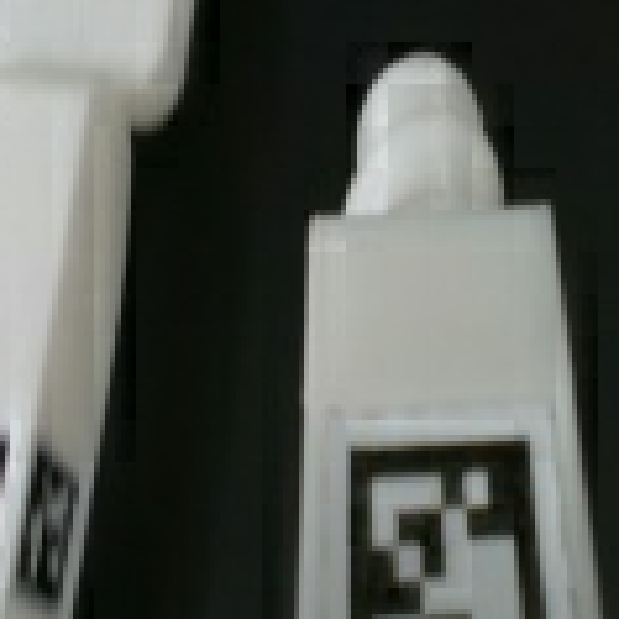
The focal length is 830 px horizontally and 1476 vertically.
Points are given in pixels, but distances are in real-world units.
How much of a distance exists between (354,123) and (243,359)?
4.8cm

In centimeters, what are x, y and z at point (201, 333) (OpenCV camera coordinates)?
(-2.9, 0.4, 22.7)

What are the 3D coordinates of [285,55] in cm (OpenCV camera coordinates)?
(-0.6, -4.0, 24.1)

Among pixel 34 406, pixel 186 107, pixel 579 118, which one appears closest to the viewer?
pixel 34 406

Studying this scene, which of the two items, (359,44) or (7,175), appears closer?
(7,175)

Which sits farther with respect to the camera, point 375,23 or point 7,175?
point 375,23

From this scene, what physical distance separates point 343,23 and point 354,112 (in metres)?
0.016

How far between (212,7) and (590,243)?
115mm

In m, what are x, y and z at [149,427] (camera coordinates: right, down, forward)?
(-0.042, 0.018, 0.225)

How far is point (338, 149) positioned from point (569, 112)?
63 millimetres

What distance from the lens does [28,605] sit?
0.197m

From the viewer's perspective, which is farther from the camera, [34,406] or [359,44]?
[359,44]

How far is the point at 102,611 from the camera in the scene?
0.217 metres

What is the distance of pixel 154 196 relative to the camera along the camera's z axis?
239 mm

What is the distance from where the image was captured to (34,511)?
19.6cm

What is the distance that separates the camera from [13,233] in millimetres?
207

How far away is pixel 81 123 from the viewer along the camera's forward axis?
0.210 metres

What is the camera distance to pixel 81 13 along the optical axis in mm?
230

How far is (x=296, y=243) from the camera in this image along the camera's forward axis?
22.7 centimetres

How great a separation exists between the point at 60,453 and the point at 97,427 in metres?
0.015

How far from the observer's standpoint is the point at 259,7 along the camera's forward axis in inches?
9.67

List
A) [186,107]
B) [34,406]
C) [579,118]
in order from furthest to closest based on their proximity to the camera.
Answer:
1. [186,107]
2. [579,118]
3. [34,406]
